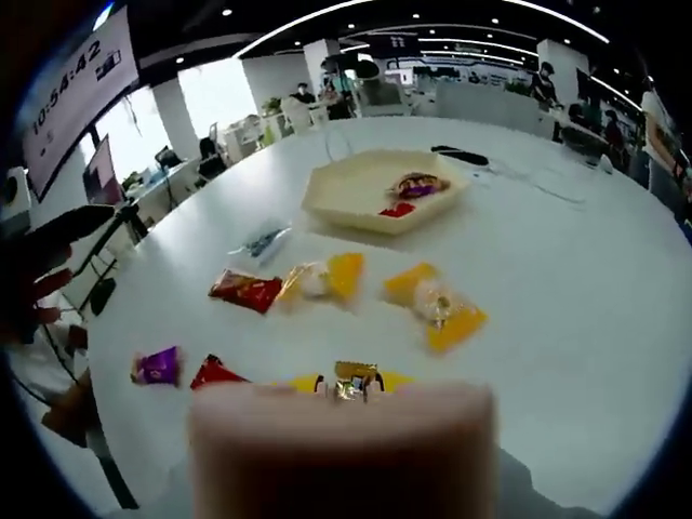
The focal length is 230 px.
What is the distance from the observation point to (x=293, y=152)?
22.19 inches

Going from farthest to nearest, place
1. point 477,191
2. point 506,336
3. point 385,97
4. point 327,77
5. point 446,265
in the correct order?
point 327,77
point 385,97
point 477,191
point 446,265
point 506,336

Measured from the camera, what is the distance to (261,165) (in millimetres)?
544

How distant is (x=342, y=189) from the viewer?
31.7 centimetres

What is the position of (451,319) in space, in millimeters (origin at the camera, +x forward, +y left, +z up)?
(143, -69, -35)

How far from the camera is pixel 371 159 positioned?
0.35 metres

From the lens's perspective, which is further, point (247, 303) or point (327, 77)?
point (327, 77)

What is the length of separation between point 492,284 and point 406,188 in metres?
0.15

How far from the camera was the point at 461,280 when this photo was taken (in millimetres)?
177

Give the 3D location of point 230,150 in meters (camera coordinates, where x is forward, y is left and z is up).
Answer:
(3.756, 2.438, 2.400)

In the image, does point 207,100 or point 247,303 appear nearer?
point 247,303

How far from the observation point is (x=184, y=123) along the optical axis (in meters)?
2.98

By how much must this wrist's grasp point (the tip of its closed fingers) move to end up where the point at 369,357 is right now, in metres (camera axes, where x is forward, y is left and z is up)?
(0.020, -0.001, -0.005)

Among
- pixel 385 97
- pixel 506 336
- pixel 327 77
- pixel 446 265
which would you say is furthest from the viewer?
pixel 327 77

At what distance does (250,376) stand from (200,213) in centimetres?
40.9

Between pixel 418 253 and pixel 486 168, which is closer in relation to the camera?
pixel 418 253

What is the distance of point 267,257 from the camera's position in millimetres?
240

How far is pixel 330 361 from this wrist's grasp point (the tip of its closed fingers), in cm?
3.5

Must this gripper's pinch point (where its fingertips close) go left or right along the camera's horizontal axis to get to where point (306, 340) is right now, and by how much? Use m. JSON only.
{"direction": "left", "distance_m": 0.045}

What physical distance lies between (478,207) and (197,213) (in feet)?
1.73

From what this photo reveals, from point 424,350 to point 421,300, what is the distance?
36 millimetres

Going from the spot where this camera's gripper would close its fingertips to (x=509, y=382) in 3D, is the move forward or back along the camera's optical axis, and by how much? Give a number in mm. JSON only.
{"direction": "back", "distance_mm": 18}

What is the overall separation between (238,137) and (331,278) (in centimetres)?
473.1

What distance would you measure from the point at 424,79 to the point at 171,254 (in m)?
5.97

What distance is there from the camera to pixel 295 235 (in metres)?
0.27

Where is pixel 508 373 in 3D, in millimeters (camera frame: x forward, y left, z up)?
(114, -106, -70)

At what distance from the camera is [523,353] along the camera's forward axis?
12.0 centimetres
